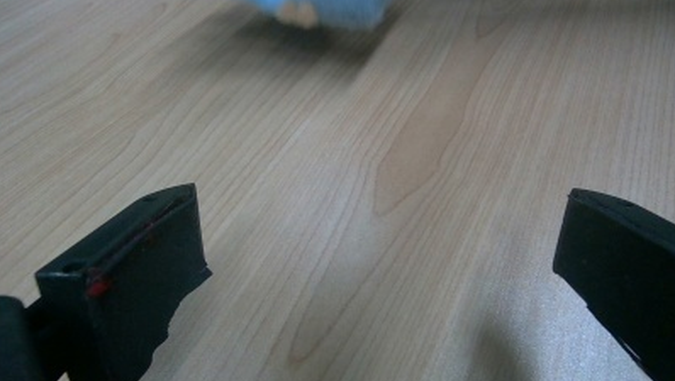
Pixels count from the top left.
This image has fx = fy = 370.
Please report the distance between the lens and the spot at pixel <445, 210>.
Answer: About 13.8 cm.
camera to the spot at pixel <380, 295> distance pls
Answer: About 12.2 cm.
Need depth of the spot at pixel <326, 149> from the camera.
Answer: About 16.4 cm.
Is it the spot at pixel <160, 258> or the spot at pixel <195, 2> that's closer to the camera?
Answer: The spot at pixel <160, 258>.
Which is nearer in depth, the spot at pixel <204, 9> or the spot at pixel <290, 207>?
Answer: The spot at pixel <290, 207>.
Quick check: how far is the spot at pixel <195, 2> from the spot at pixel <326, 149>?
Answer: About 18.6 cm.
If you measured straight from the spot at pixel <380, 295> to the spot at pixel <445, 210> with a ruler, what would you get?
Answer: About 4.1 cm.
